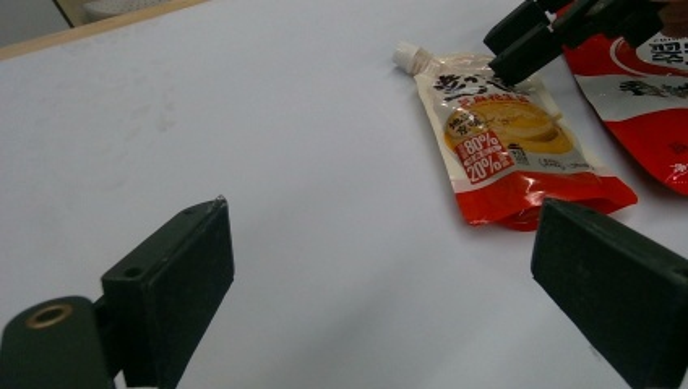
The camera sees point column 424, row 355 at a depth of 144 mm.
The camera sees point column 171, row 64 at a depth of 298 mm.
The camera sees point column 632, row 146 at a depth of 198 mm.
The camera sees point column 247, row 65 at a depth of 291 mm.
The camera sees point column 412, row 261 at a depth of 172 mm.
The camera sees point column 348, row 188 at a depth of 203 mm.
